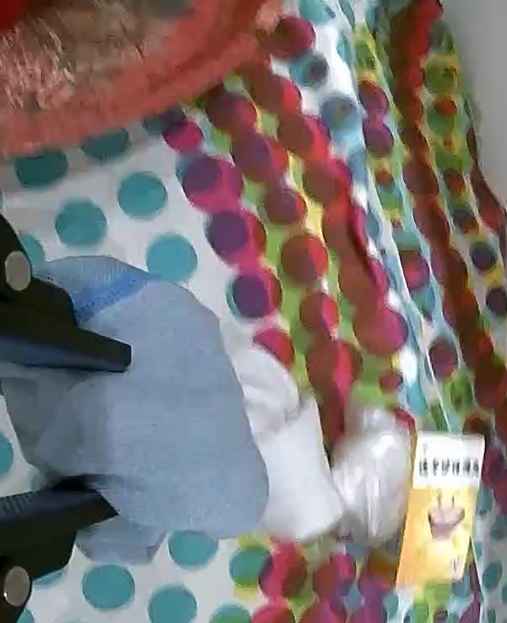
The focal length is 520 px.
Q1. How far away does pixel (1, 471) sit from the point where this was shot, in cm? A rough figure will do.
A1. About 19 cm

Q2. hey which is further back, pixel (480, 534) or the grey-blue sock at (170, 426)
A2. Pixel (480, 534)

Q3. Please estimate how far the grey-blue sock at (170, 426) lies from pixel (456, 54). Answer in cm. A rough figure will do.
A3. About 36 cm

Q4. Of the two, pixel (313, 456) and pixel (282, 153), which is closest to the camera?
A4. Pixel (313, 456)

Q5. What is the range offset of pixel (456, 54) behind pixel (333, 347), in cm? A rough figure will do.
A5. About 6 cm

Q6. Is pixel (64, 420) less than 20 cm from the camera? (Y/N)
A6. Y

